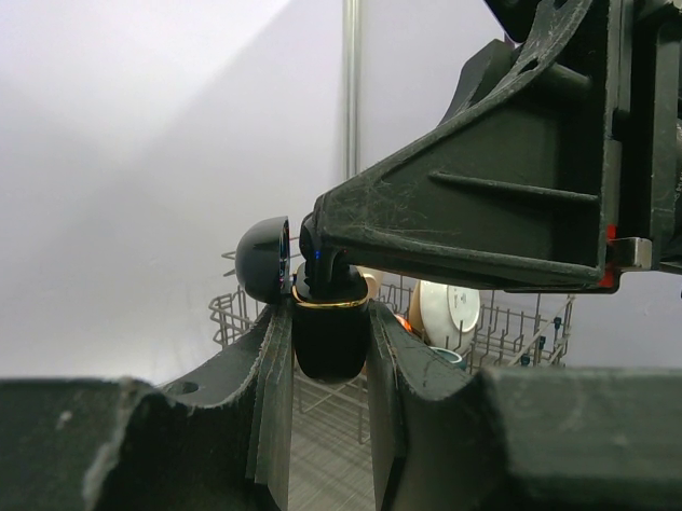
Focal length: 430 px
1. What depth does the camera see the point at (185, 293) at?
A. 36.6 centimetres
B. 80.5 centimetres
B.
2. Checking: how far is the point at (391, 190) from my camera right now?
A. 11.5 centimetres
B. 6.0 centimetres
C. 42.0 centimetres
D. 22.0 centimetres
A.
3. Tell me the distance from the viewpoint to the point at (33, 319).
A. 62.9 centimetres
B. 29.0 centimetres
A.
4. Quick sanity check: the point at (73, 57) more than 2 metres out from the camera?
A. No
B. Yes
A.
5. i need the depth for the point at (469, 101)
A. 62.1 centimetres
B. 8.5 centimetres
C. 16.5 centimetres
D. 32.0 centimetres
C.
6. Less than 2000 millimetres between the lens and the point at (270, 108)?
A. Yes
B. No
A.
